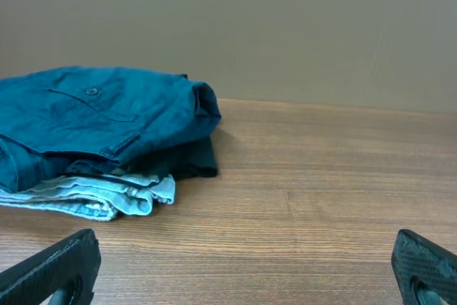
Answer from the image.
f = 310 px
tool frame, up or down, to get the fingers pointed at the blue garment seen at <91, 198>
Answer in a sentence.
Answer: For pointing at the blue garment seen at <91, 198>, the required vertical shift in gripper coordinates is down.
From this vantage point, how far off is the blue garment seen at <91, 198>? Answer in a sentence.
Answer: The depth of the blue garment seen at <91, 198> is 30.7 cm.
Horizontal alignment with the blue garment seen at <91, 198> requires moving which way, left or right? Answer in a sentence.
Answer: Relative to my fingers, the blue garment seen at <91, 198> is on my left.
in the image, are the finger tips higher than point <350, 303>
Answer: Yes.
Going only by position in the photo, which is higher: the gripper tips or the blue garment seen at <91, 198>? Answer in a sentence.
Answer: In the photo, the blue garment seen at <91, 198> appears higher than the gripper tips.
